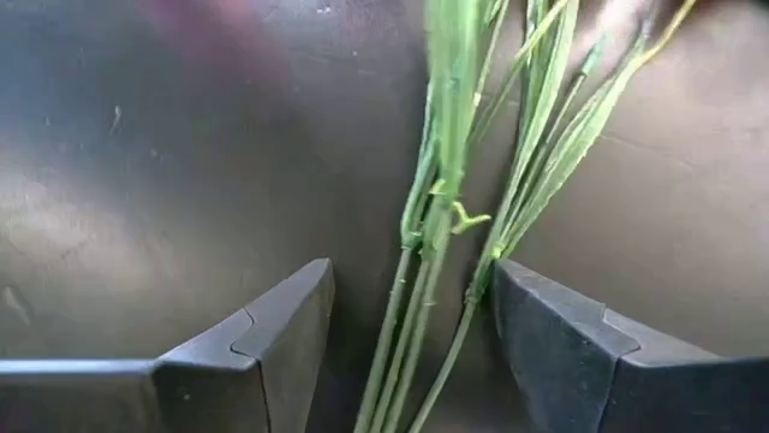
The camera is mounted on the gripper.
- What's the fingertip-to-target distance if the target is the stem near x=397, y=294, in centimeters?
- Around 0.8 centimeters to the stem near x=397, y=294.
